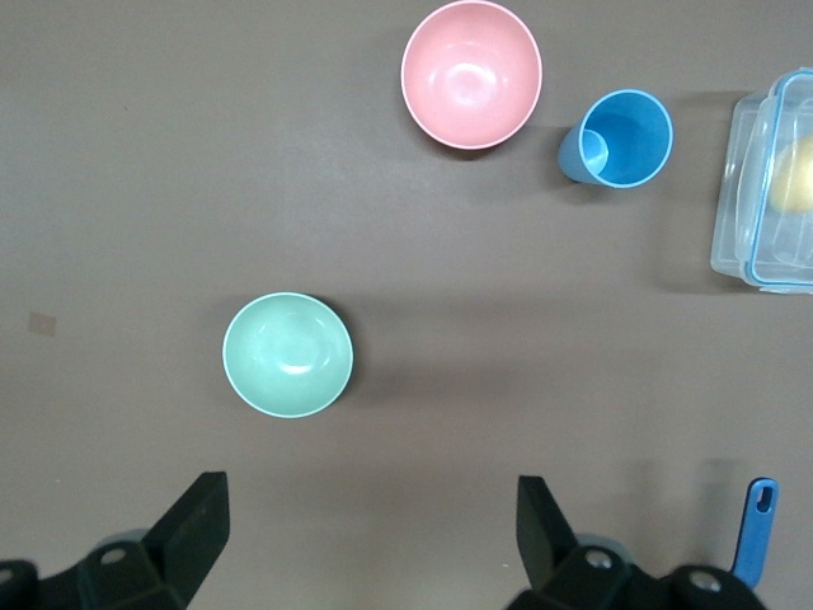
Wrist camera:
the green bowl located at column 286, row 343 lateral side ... Left
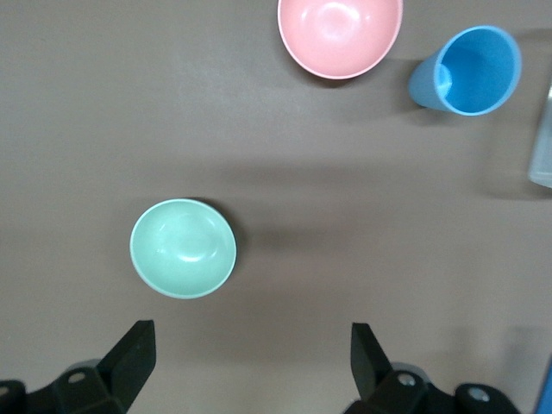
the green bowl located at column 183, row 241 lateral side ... Left
